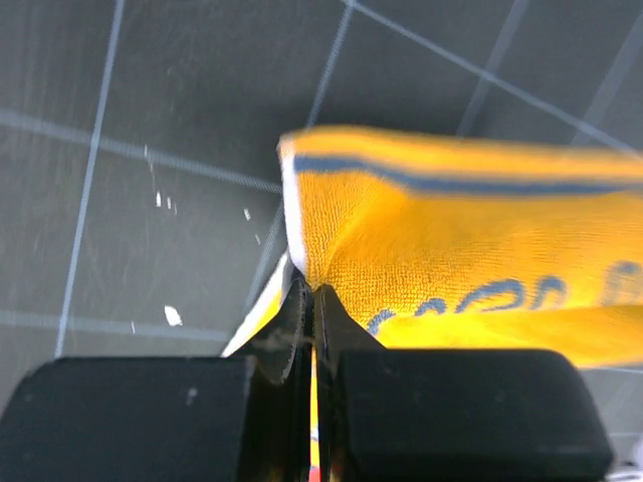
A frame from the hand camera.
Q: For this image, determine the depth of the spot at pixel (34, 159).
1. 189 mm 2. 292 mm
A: 1. 189 mm
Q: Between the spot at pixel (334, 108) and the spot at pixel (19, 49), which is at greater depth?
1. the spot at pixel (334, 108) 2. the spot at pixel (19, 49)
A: 1. the spot at pixel (334, 108)
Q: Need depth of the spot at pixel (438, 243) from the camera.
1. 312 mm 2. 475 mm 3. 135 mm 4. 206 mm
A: 4. 206 mm
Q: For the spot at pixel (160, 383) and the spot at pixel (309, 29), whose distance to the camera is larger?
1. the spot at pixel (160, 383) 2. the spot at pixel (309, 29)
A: 2. the spot at pixel (309, 29)
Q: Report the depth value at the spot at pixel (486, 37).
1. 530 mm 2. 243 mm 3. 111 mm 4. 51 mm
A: 2. 243 mm
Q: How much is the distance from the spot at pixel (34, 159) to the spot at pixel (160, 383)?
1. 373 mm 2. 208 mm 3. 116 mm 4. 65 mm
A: 2. 208 mm
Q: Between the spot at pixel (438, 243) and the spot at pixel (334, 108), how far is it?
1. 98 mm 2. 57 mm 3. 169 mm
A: 1. 98 mm
